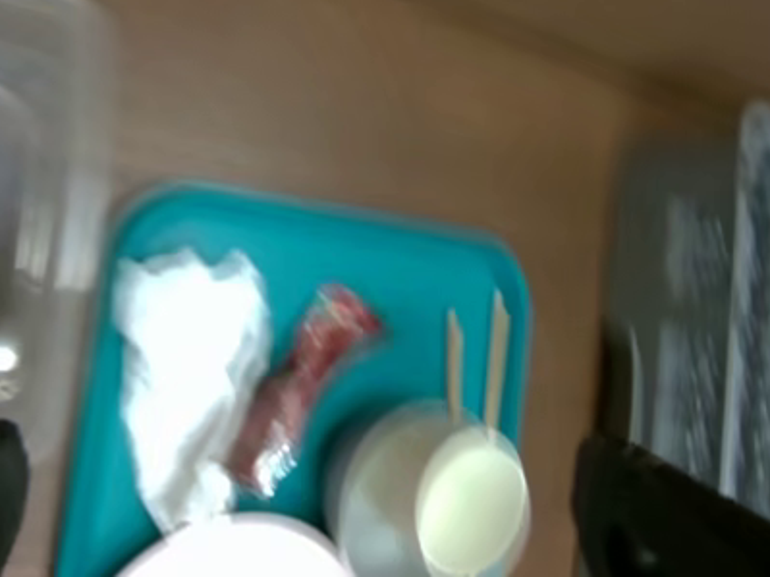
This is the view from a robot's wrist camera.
lateral move to align with the red wrapper at (342, 323) ... 1.0 inches right.
fingers to the red wrapper at (342, 323) forward along the gripper's pointing direction ... 10.5 inches.
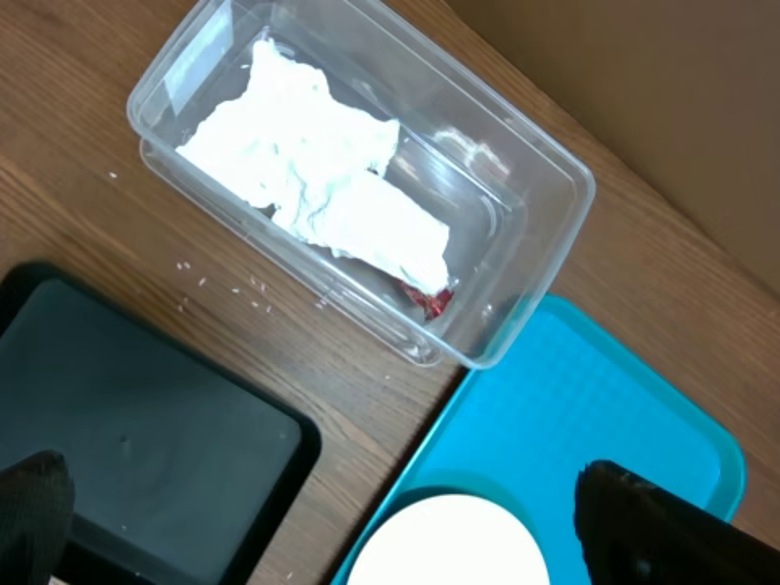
lateral move to align with the black tray at (62, 379) ... 8.2 inches left.
fingers to the black tray at (62, 379) forward along the gripper's pointing direction ... 10.6 inches.
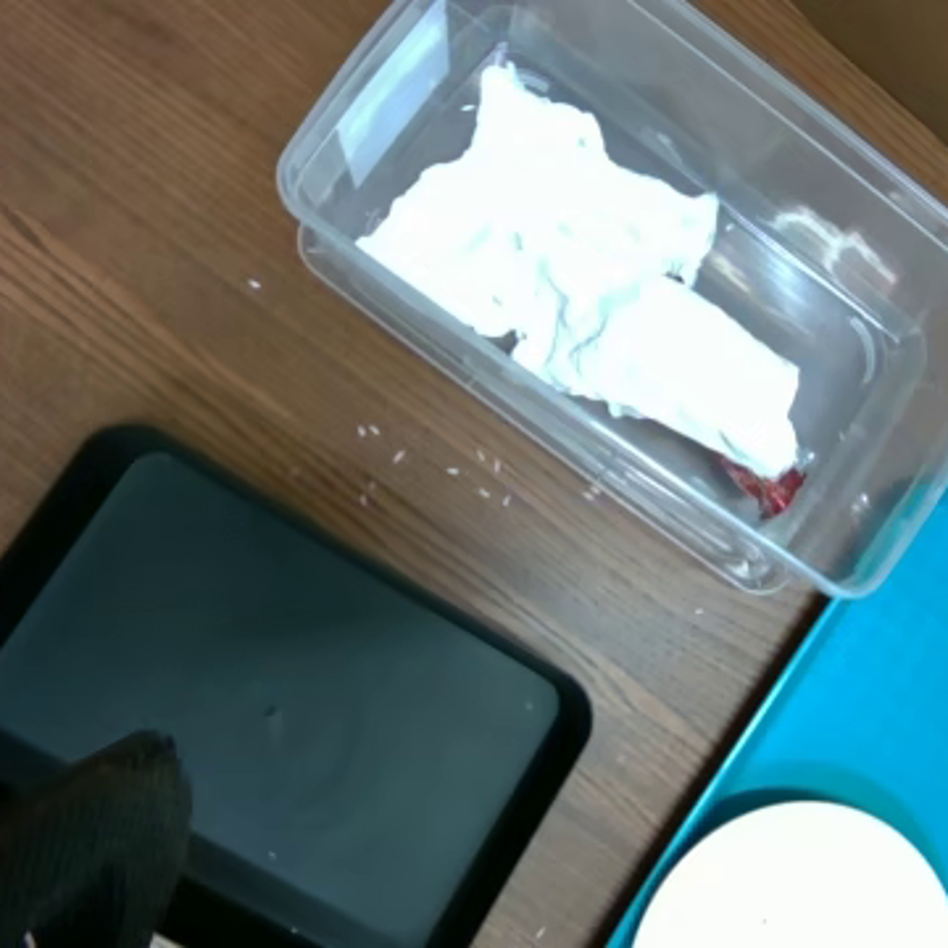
lateral move to align with the black tray at (172, 614) ... 8.3 inches left.
fingers to the black tray at (172, 614) forward along the gripper's pointing direction ... 10.7 inches.
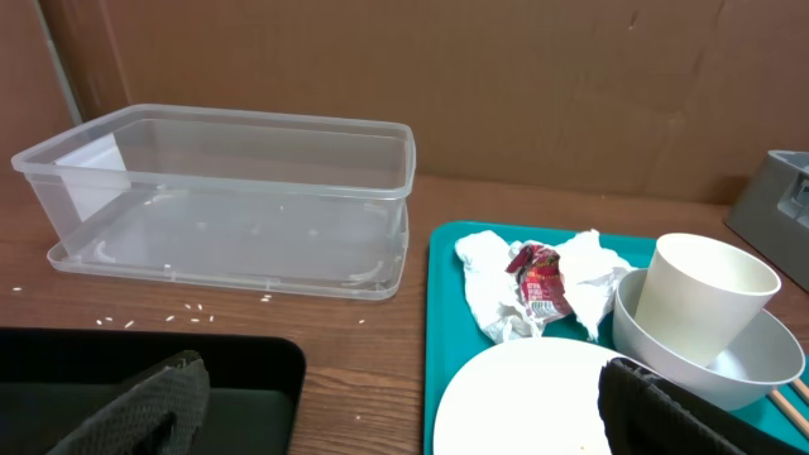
lateral move to align with the red wrapper at (535, 264) ... 4.5 inches right.
fingers to the red wrapper at (535, 264) forward along the gripper's pointing direction ... 9.6 inches.
